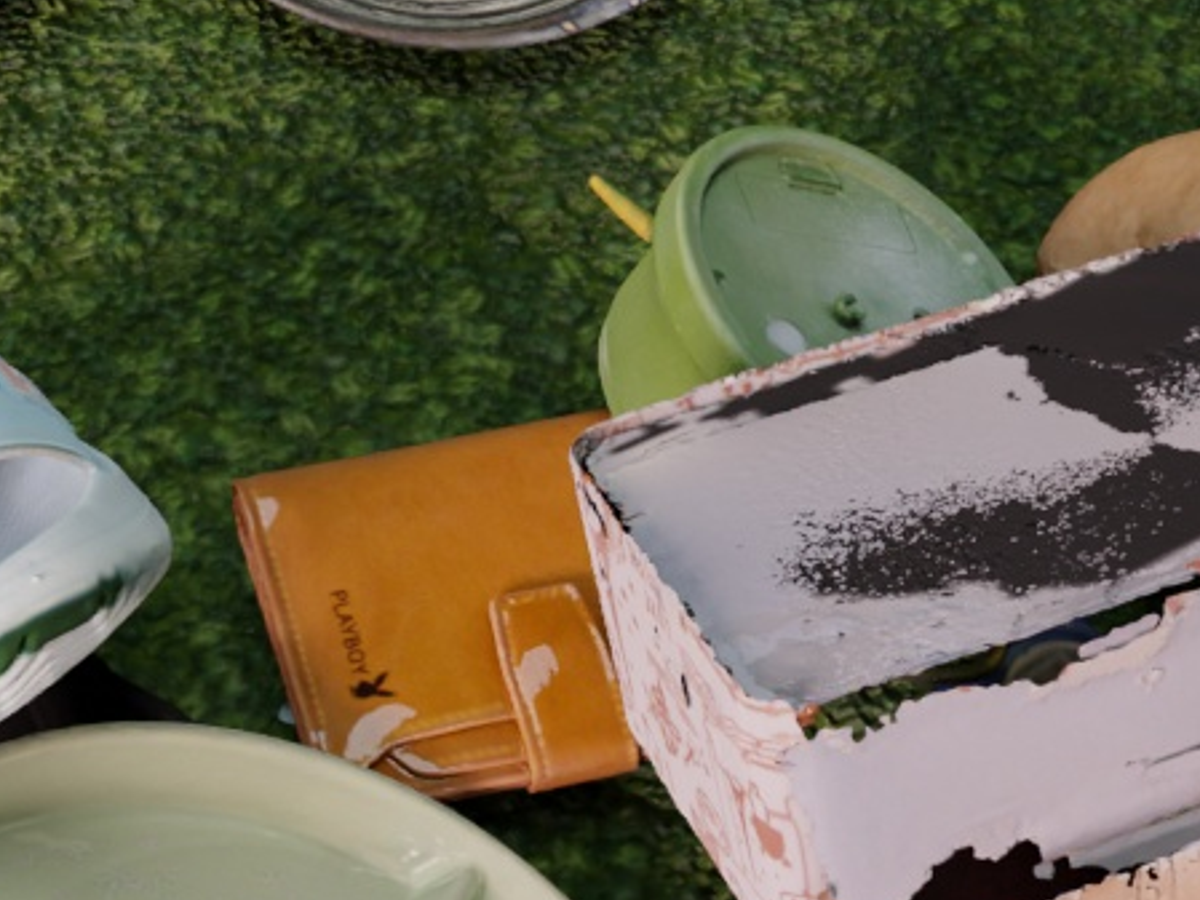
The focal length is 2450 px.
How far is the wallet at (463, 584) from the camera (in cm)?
62.9
